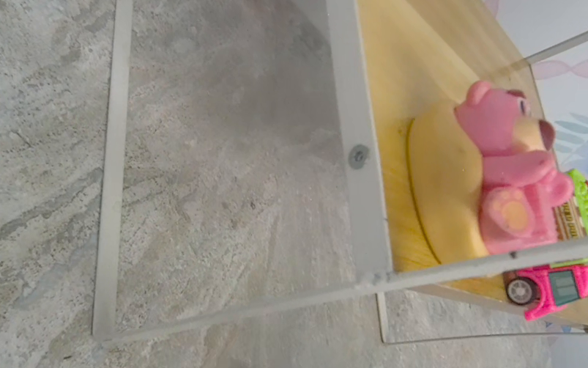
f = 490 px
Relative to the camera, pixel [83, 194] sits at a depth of 9.8 in.
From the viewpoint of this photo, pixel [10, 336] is 8.0 in away.
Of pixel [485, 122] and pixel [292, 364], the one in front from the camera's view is pixel [485, 122].
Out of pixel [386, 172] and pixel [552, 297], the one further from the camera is pixel [552, 297].
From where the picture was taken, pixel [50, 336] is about 8.5 in away.
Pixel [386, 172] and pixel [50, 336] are 6.6 in apart.
